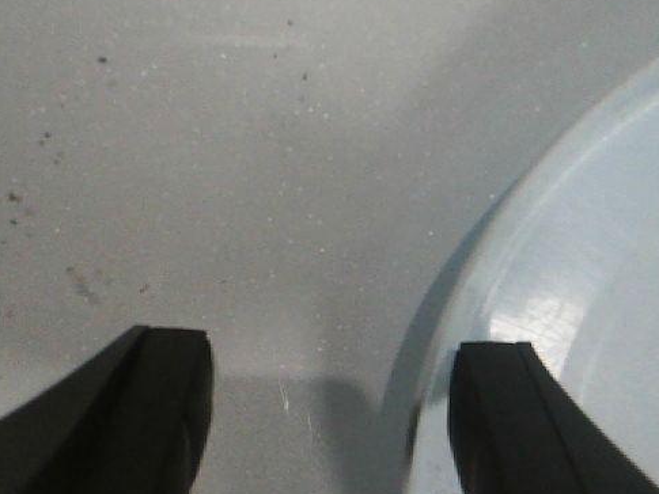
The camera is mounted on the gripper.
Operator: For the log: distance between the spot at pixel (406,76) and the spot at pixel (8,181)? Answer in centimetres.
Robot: Best guess: 7.5 centimetres.
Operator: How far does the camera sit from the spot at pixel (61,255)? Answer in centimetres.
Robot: Its depth is about 12.5 centimetres.
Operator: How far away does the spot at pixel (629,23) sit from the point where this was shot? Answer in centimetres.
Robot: Somewhere near 12.7 centimetres.
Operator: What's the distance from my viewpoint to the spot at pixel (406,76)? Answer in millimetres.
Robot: Its depth is about 124 millimetres.
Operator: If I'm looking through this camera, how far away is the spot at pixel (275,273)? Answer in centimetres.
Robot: About 13.0 centimetres.
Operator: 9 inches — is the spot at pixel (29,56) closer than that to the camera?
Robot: yep
